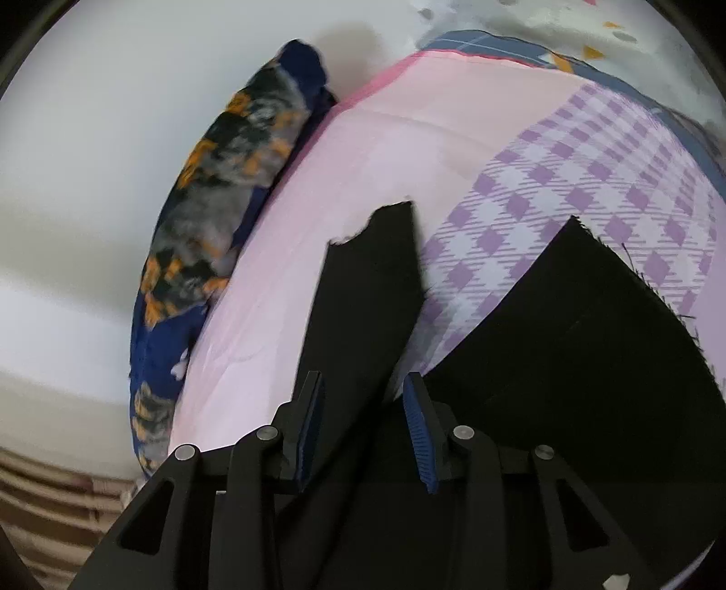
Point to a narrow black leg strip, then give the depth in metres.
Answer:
[372, 282], 0.177 metres

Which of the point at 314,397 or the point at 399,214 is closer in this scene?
the point at 314,397

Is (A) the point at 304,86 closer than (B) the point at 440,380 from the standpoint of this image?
No

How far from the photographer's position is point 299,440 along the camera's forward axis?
0.240ft

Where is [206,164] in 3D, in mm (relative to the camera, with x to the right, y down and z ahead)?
(-188, -174, 271)

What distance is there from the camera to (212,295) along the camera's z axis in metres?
0.381

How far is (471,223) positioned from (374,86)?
0.299 m

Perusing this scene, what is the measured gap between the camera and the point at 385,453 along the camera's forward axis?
13.2 cm

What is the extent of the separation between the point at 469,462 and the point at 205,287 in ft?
1.307

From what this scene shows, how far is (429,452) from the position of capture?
7.4 cm

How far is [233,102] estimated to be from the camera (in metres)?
0.259

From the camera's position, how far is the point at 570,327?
0.087 metres

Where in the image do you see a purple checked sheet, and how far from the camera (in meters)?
(567,182), 0.105 meters

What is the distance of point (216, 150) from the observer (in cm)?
26.7

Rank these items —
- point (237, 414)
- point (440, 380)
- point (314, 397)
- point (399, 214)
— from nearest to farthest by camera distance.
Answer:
point (314, 397) → point (440, 380) → point (399, 214) → point (237, 414)

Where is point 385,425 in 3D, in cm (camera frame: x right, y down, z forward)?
(1.3, 6.3, 14.0)

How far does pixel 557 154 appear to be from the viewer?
11.1cm

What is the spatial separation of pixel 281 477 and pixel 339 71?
20.65 inches

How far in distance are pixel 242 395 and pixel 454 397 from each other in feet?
0.789
